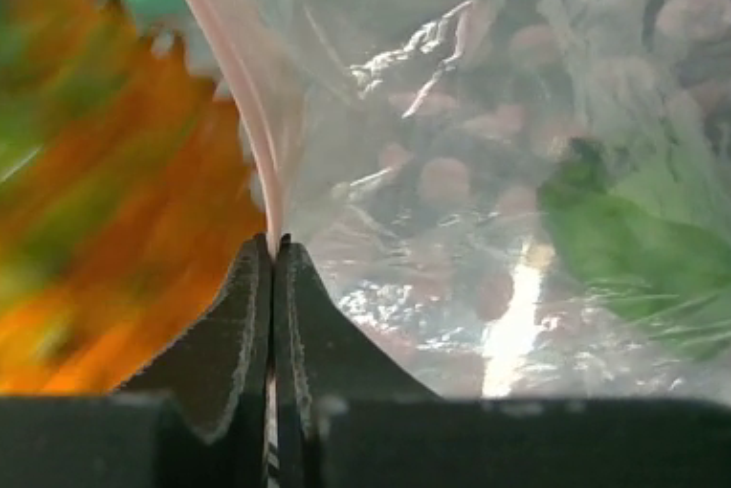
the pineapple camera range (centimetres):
13
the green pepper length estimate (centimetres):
11
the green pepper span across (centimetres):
6
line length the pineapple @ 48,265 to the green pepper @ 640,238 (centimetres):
28
